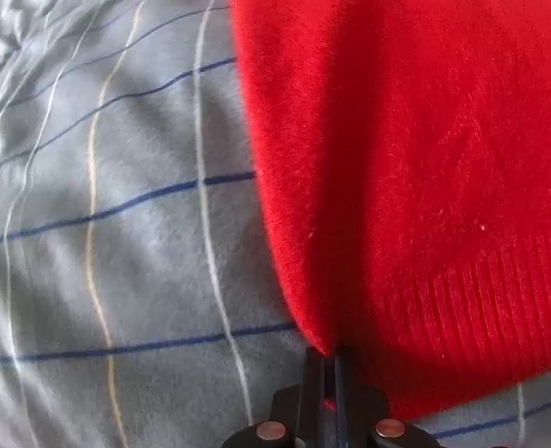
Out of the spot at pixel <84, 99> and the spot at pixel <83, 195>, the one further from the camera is the spot at pixel <84, 99>.
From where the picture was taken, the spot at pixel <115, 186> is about 5.1 in away.
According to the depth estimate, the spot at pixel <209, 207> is 4.7 in from the camera.
